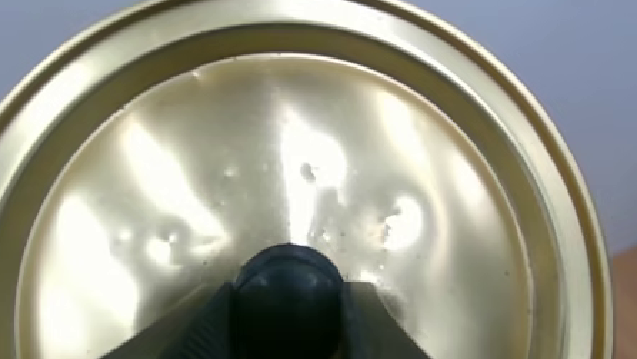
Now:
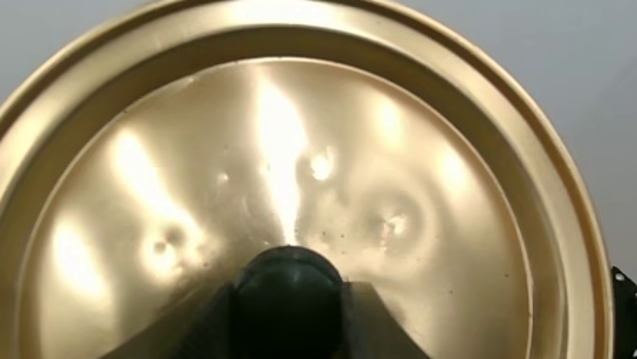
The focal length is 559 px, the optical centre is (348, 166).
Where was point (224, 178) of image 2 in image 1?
moved
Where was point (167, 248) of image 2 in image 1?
moved
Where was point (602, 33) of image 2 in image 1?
out of view
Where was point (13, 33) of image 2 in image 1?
out of view
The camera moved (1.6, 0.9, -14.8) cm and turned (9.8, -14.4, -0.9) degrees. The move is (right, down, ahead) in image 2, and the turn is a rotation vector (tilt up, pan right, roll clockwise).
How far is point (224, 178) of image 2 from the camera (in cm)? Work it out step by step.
Same point in image 1: it moved, so can't triangulate
Depth by eye ≈ 14.6 cm
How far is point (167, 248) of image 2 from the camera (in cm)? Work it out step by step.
Same point in image 1: it moved, so can't triangulate
Depth by eye ≈ 14.1 cm
